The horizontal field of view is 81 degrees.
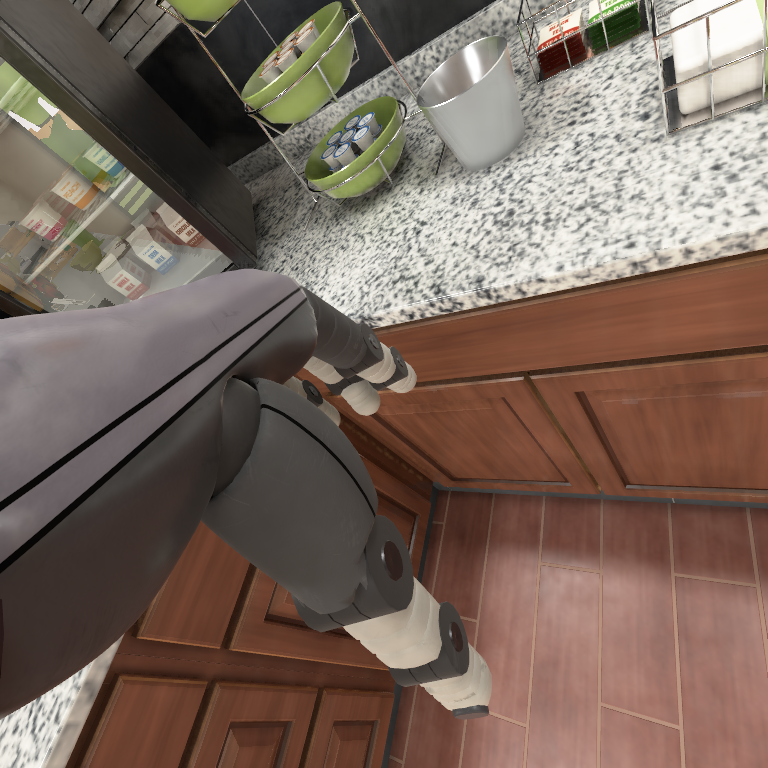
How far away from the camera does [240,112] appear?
1.116 m

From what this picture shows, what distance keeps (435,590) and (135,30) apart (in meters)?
1.601

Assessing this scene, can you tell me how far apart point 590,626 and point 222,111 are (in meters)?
1.551

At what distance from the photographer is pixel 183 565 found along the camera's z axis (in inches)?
28.13

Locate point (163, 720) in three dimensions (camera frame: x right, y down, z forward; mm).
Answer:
(-329, 502, 669)

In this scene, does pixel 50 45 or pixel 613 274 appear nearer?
pixel 613 274

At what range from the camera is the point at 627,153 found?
51.2 cm

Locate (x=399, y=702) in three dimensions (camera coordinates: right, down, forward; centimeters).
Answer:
(4.2, 86.8, 122.2)

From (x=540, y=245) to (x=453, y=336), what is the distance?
7.36 inches

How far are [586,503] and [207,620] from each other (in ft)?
3.174

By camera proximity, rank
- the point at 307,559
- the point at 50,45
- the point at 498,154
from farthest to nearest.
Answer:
the point at 50,45, the point at 498,154, the point at 307,559

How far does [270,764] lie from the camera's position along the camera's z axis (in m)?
0.817

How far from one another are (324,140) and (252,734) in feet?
3.597

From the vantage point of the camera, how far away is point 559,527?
122.2 cm

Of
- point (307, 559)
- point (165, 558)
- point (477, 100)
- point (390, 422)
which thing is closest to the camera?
point (165, 558)

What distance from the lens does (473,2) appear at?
81.5 cm

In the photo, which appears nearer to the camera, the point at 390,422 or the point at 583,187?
the point at 583,187

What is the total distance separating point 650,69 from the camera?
0.564 meters

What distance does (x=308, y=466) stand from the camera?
78 mm

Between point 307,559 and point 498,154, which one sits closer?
point 307,559

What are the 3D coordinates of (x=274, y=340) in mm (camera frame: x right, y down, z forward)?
(-24, -9, 96)

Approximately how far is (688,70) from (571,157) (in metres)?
0.137

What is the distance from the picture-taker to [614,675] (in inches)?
39.39
